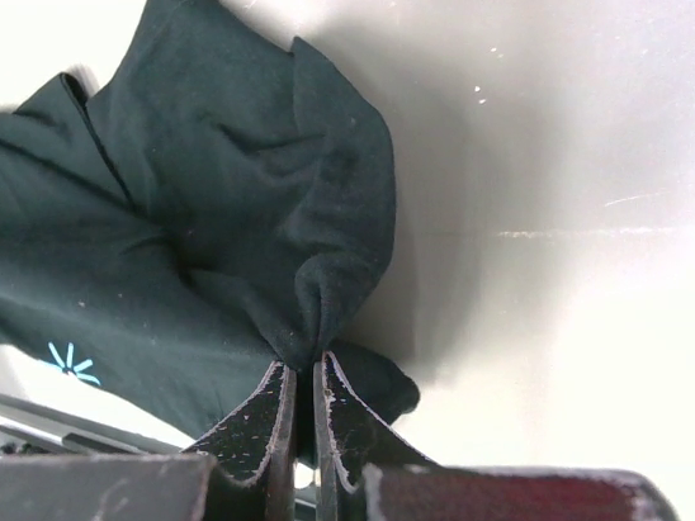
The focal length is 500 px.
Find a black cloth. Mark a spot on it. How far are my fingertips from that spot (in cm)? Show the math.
Where the fingertips would meet: at (308, 360), depth ≈ 14.9 cm
Black cloth: at (170, 232), depth ≈ 29.5 cm
Forward = object depth − fingertip depth = 29.5 − 14.9 = 14.6 cm
Right of the fingertips ≈ -8.5 cm
Down from the fingertips ≈ -5.6 cm
Distance = √(forward² + right² + down²) = √(14.6² + (-8.5)² + (-5.6)²) = 17.8 cm
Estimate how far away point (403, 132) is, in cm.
22.2
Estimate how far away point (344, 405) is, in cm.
9.9
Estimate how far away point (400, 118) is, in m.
0.220
